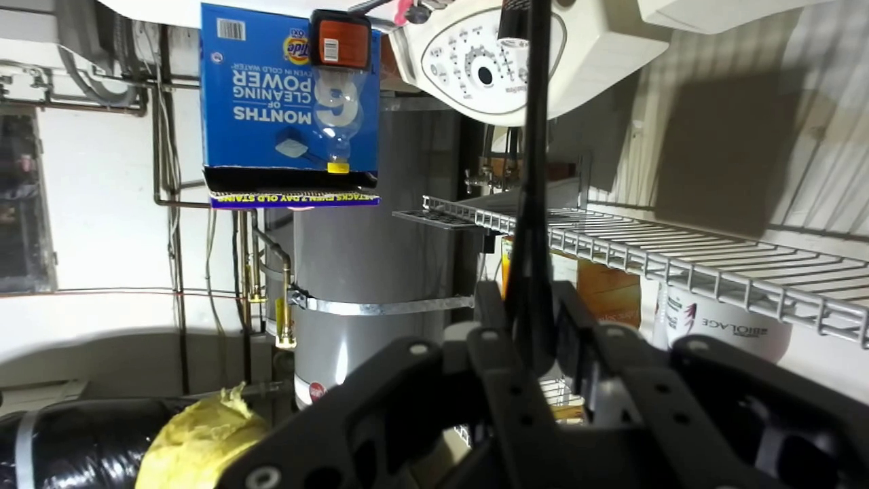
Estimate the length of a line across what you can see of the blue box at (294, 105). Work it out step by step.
Physical span ~ 27.3 cm
Edge pixels: (201, 105), (378, 106)
Apparent span = sqrt((378 - 201)**2 + (106 - 105)**2) = 177 px
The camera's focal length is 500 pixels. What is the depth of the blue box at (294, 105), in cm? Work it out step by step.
Distance = focal length * physical span / apparent span = 500 * 27.3 / 177 = 77.1 cm
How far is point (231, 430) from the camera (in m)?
1.380
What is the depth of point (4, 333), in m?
1.729
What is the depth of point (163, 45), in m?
1.693
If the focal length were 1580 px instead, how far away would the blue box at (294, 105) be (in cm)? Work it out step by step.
Distance = focal length * physical span / apparent span = 1580 * 27.3 / 177 = 243.7 cm
